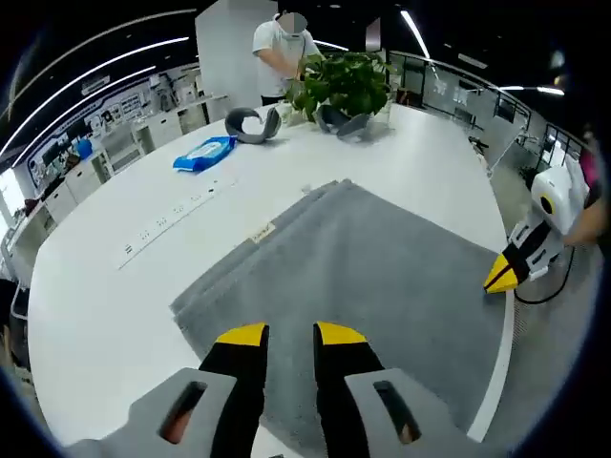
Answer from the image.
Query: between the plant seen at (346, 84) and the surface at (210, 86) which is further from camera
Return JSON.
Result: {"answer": "surface at (210, 86)"}
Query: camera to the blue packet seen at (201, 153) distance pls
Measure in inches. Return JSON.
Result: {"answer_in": 18.3}
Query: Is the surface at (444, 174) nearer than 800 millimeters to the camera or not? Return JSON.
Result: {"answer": true}
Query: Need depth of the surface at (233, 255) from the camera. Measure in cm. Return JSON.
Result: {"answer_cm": 25.7}
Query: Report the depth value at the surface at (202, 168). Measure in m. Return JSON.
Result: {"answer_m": 0.443}
